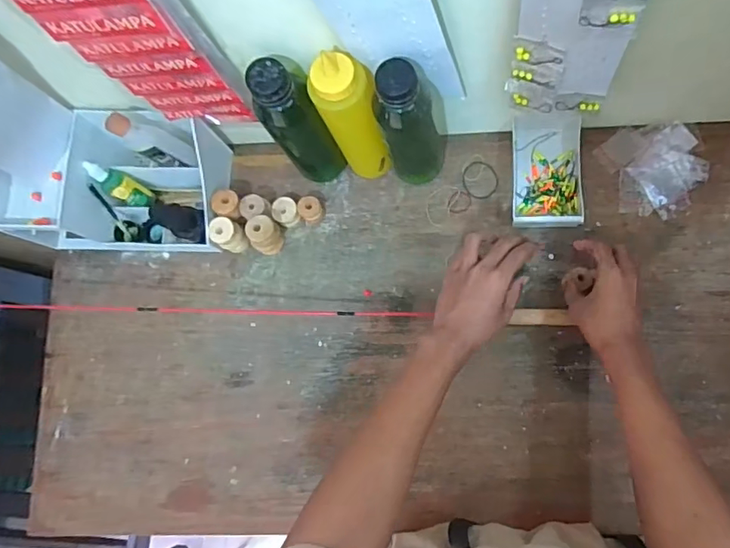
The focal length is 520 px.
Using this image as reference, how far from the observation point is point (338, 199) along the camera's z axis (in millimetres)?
691

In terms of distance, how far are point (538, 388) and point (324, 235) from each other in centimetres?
33.0

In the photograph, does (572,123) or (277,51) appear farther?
(572,123)

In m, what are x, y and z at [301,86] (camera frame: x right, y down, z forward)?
(-0.056, -0.184, 0.548)

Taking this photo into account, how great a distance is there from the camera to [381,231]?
671 millimetres

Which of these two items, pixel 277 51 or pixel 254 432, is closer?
pixel 277 51

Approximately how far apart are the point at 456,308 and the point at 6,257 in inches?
23.76

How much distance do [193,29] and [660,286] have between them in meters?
0.554

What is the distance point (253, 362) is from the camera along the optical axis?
0.670 metres

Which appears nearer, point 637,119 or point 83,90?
point 637,119

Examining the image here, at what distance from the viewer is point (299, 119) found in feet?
1.903

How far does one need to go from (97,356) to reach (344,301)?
32.3 centimetres

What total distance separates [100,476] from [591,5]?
0.739m

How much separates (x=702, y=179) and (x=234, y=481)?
0.681 meters

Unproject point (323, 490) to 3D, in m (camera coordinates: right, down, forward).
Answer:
(-0.029, 0.169, 0.399)

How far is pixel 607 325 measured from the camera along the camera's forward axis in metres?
0.474

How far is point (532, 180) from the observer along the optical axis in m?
0.635

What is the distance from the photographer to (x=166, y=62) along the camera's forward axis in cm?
53.1

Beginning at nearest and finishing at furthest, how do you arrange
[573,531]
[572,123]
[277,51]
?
1. [573,531]
2. [277,51]
3. [572,123]

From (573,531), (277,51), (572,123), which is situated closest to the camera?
(573,531)

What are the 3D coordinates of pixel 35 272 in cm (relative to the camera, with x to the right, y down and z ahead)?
(-45.1, 0.4, 82.2)

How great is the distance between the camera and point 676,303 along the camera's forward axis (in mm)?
564

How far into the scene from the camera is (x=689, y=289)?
0.564m
